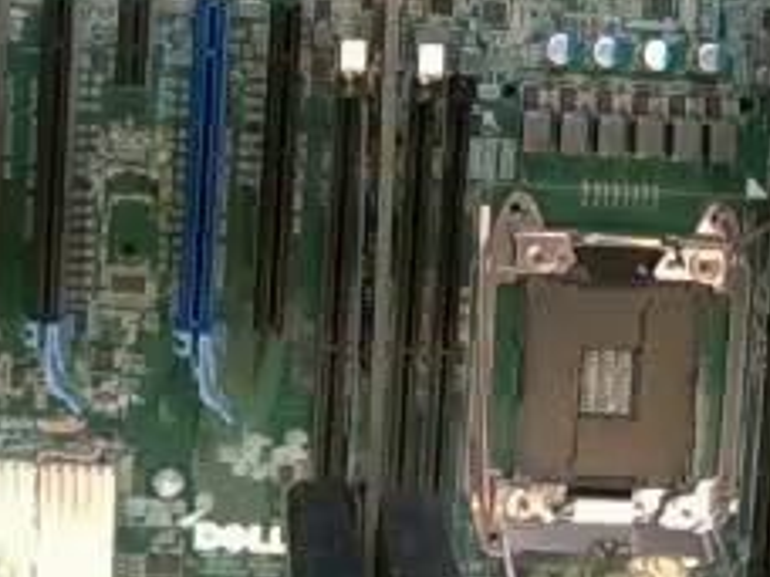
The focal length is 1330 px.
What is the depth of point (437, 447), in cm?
36.8
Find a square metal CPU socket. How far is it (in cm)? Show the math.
Position in the image: (609, 345)
Opposite edges: (604, 487), (615, 285)
Apparent span = √((615 − 604)² + (487 − 285)²) = 202 px
Actual span ≈ 5.7 cm
Depth = focal length × actual span ÷ apparent span = 1330 × 5.7 ÷ 202 = 37.5 cm
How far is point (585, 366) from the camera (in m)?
0.368
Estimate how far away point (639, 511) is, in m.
0.369
